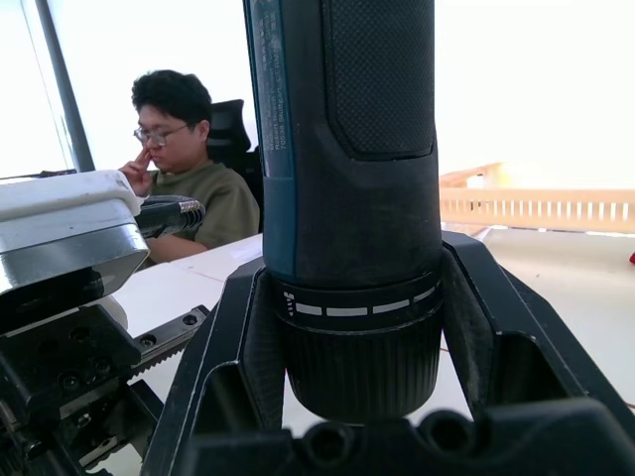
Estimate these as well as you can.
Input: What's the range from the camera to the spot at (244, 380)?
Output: About 62 millimetres.
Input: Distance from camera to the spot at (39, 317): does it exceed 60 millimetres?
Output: Yes.
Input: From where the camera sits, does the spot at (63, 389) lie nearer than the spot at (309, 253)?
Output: No.
